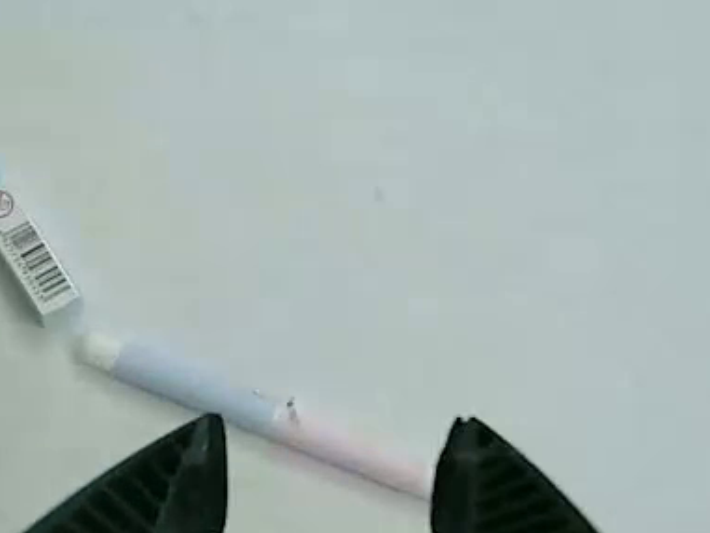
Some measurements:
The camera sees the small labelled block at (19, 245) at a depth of 30 cm.
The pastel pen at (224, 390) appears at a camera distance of 31 cm.
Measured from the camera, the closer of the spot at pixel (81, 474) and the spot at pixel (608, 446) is the spot at pixel (81, 474).
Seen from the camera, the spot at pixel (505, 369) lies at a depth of 34 cm.
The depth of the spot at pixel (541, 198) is 37 cm.
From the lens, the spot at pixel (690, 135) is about 40 cm away.
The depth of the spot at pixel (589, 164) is 38 cm.
